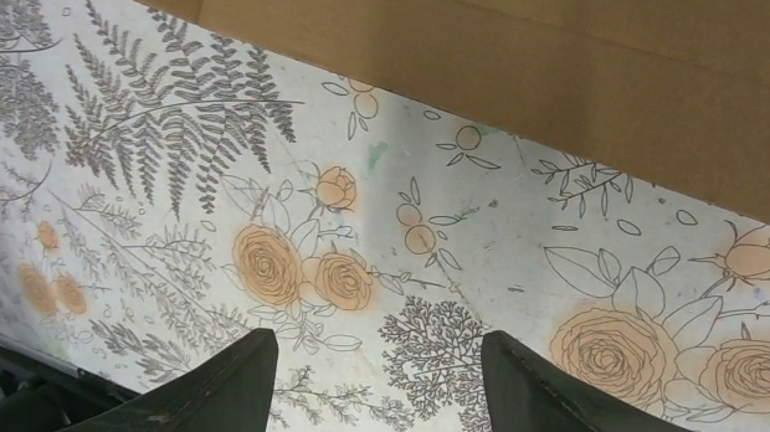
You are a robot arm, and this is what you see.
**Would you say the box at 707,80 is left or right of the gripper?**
With respect to the fingers, the box at 707,80 is located on the right.

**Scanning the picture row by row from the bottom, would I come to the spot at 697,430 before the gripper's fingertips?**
Yes.

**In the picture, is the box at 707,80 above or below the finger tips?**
The box at 707,80 appears above the finger tips in the picture.

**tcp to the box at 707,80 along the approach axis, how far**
Projected onto the approach axis, the distance from the fingertips to the box at 707,80 comes to 4.1cm.

